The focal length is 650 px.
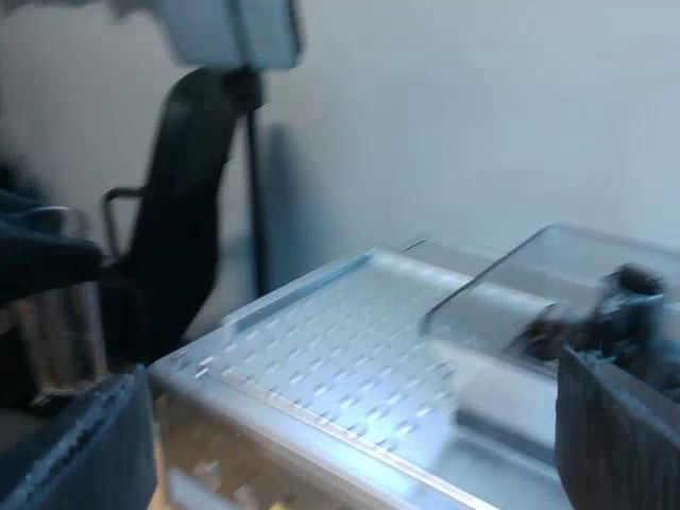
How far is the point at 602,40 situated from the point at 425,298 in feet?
2.533

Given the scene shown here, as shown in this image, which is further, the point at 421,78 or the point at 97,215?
the point at 97,215

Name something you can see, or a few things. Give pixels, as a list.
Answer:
- transparent bean hopper (521, 282)

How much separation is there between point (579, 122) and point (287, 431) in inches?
37.17

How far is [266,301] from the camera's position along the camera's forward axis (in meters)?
0.436

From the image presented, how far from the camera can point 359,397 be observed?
347 millimetres

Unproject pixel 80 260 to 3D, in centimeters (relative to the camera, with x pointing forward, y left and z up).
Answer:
(37.8, 15.5, 0.3)

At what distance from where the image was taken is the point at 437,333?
0.313 meters

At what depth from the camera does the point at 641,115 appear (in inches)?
40.94

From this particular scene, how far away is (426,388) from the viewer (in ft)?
1.166

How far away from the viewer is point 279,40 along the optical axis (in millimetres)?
977

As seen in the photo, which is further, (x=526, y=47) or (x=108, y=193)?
(x=108, y=193)

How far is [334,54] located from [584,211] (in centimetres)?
61.1

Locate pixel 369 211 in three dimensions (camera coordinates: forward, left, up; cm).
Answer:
(145.6, -4.4, 12.3)

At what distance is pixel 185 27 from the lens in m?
1.042

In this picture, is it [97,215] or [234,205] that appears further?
[97,215]

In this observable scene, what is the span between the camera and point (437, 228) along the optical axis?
1356 millimetres

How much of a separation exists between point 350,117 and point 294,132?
0.176m
